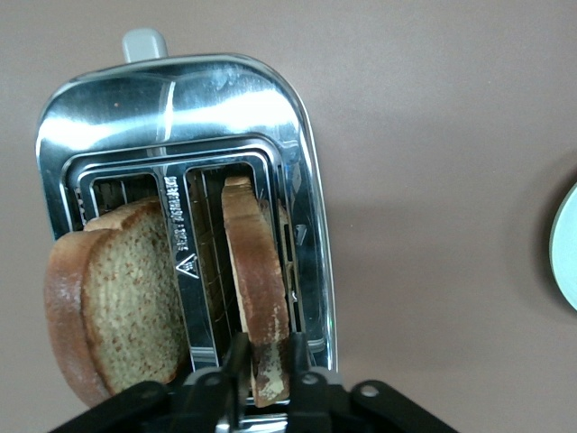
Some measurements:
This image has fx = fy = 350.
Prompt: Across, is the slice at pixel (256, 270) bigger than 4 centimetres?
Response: No.

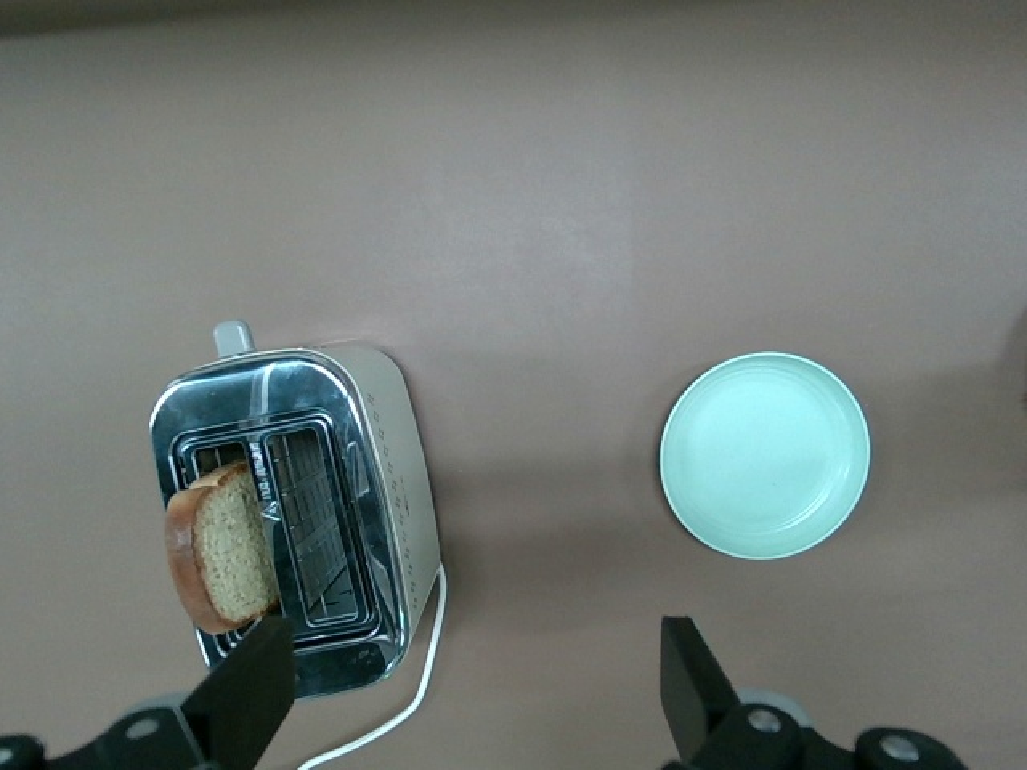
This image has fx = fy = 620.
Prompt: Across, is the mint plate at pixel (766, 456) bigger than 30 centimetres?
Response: No.

